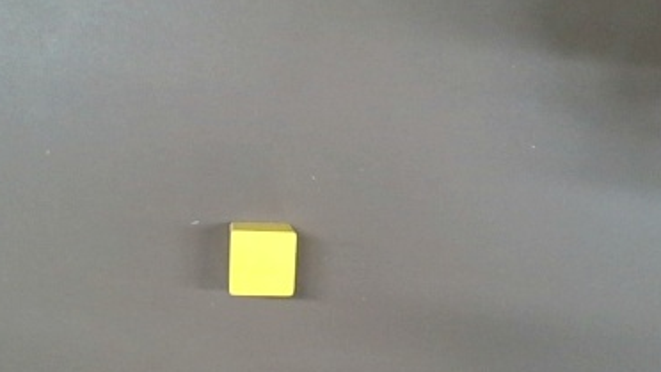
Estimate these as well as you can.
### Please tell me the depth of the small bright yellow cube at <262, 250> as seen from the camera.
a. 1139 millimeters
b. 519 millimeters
b

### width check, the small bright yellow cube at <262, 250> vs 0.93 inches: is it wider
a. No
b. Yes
b

